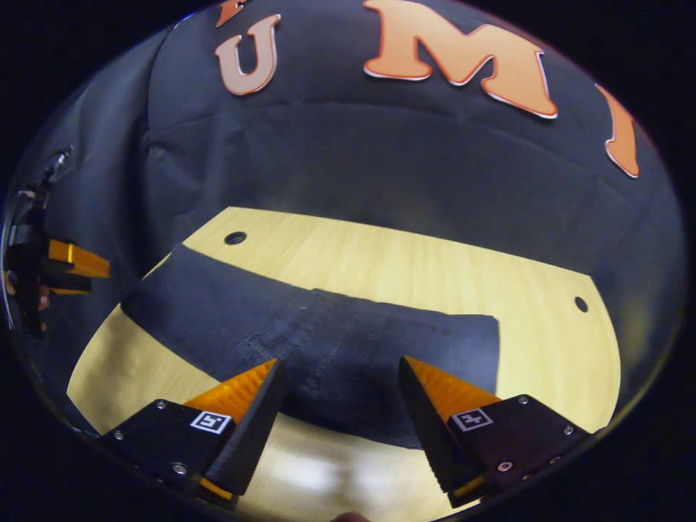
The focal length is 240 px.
Prompt: What is the distance between the camera and the wooden table seen at 393,254 (mm)? Number only.
Response: 490

Prompt: What is the distance between the camera and the point at 314,124 (mm)? Number only.
Response: 420

Prompt: What is the distance between the camera and the point at 340,158 (mm)? Number only.
Response: 466

